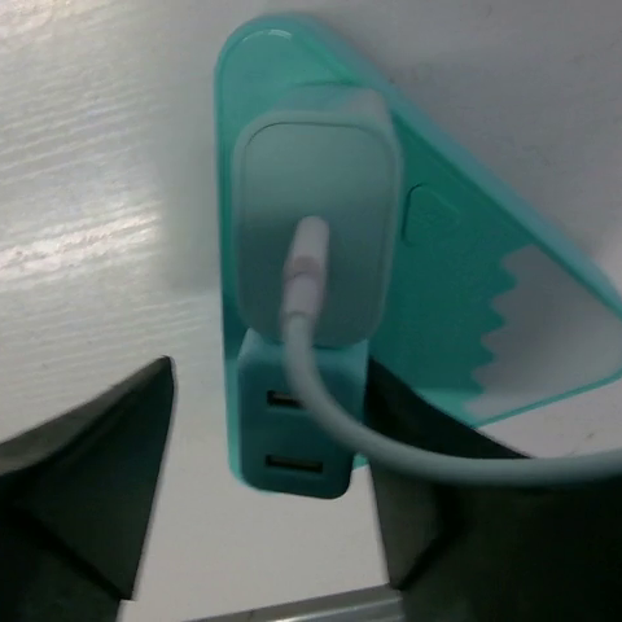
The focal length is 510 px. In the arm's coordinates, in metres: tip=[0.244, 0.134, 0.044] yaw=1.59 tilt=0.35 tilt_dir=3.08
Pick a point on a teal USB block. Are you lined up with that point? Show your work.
Teal USB block: at (289, 456)
Going straight down, the gripper lands at: (265, 371)
Error right in the image: about 0.006 m
Error up in the image: about 0.002 m
Image right, in the arm's axes = (cos(yaw), sin(yaw)) = (cos(1.59), sin(1.59)) = (-0.019, 1.000)
Image up, in the arm's axes = (-sin(yaw), cos(yaw)) = (-1.000, -0.019)
Move = error right * image right + error up * image up = 0.006 * (-0.019, 1.000) + 0.002 * (-1.000, -0.019) = (-0.002, 0.006) m
Target = tip + move = (0.244, 0.134) + (-0.002, 0.006) = (0.242, 0.140) m
Length of the move = sqrt((-0.002)^2 + 0.006^2) = 0.006 m
Lined up (within 0.02 m)? 0.006 < 0.02, so yes
